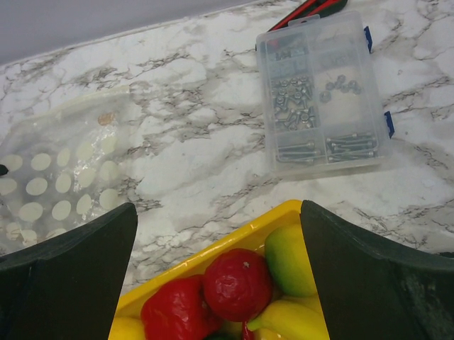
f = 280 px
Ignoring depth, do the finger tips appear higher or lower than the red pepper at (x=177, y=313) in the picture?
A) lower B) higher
B)
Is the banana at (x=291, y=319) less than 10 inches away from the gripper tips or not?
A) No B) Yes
B)
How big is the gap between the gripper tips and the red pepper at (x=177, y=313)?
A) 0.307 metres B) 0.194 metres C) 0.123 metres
B)
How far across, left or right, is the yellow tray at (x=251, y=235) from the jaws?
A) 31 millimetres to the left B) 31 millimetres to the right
B)
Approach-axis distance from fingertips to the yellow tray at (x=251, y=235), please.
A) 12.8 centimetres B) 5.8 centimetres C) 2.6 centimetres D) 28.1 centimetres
B)
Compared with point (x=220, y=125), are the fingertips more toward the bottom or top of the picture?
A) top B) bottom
B)
